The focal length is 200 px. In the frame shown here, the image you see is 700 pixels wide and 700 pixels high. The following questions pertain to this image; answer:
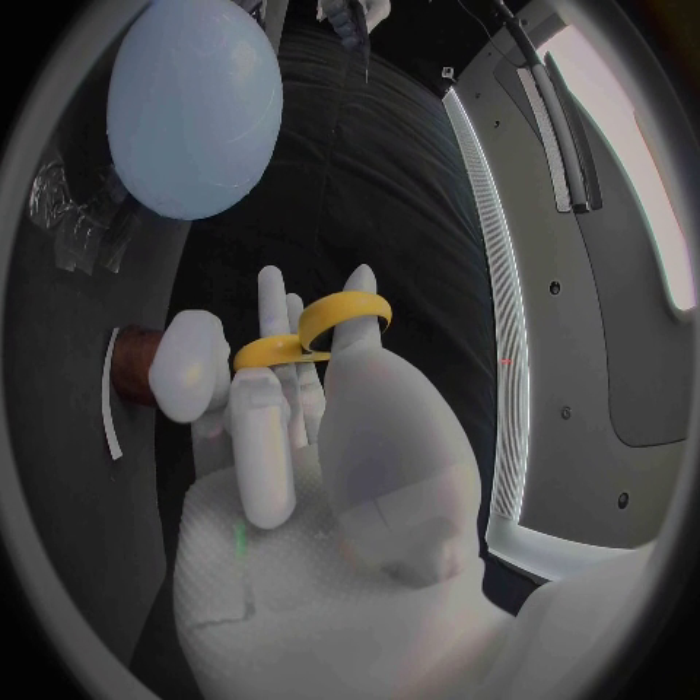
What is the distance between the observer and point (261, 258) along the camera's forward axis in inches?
25.73

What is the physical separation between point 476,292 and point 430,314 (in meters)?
0.505

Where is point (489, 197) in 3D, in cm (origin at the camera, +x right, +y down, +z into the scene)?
(124.5, -105.2, 122.5)

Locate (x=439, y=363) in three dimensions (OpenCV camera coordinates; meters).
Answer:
(0.464, 0.057, 0.894)

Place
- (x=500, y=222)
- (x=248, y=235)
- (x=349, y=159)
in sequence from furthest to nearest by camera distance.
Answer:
(x=500, y=222) > (x=349, y=159) > (x=248, y=235)

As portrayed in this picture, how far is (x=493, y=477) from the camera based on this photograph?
991 millimetres

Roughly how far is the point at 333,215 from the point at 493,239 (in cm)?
131.9

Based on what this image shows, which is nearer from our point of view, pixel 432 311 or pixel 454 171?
pixel 432 311

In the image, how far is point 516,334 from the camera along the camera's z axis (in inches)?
40.06

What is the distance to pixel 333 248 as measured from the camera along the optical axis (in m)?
0.764

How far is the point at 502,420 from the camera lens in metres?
1.023

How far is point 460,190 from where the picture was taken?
1273mm

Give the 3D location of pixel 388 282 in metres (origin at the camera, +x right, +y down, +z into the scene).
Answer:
(0.195, -0.240, 0.842)

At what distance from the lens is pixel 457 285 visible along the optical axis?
3.387ft

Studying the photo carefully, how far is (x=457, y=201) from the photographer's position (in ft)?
3.971

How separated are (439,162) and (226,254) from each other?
5.529 ft

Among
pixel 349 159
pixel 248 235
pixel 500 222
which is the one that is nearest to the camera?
pixel 248 235

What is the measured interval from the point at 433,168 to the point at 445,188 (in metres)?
0.166

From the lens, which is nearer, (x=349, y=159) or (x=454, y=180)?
(x=349, y=159)

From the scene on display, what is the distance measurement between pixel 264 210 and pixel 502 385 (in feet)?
5.179

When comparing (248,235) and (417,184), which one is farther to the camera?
(417,184)

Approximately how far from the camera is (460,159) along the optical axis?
142.8 centimetres

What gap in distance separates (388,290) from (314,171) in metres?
0.587
